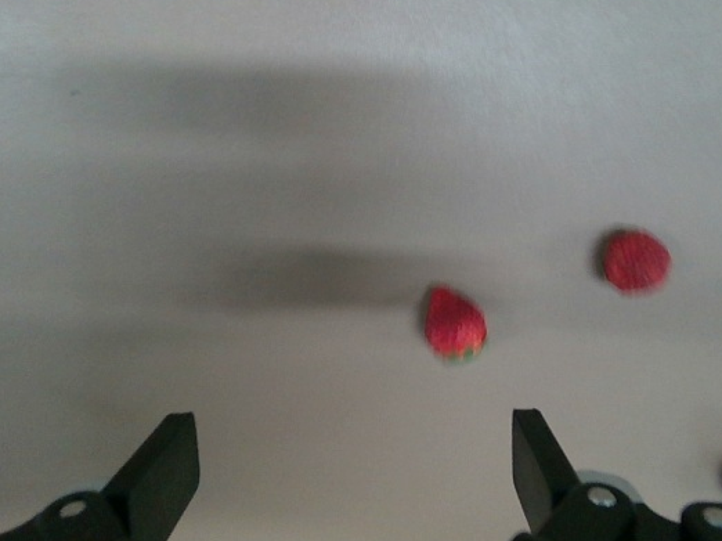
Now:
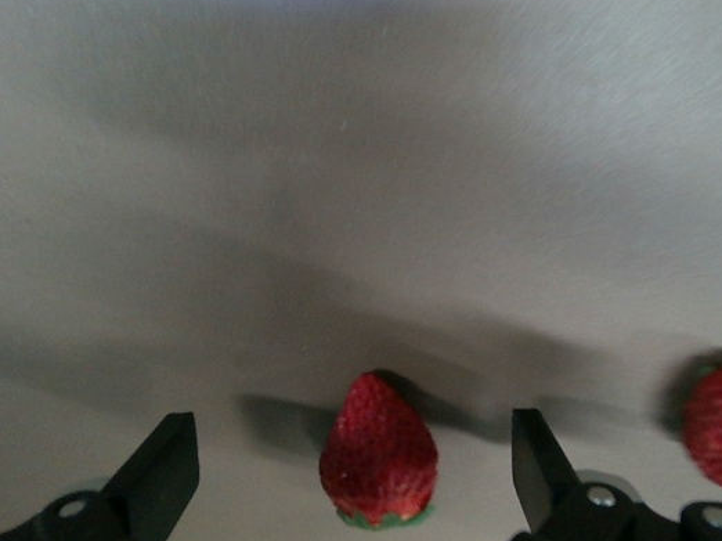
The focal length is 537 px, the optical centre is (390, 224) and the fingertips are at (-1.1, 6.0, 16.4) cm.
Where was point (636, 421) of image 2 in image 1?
[576, 279]
